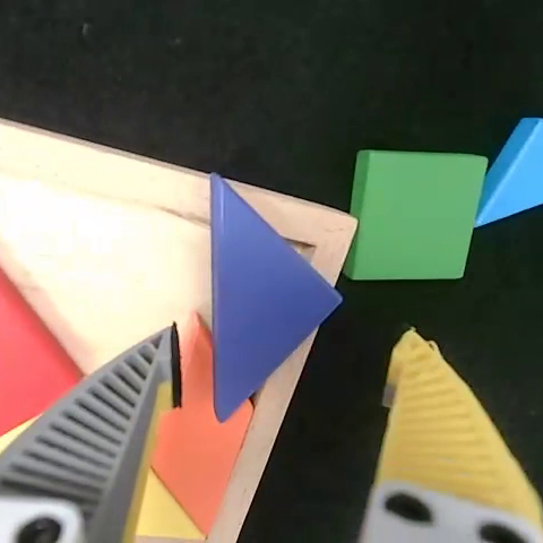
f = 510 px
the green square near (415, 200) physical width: 3.6 cm
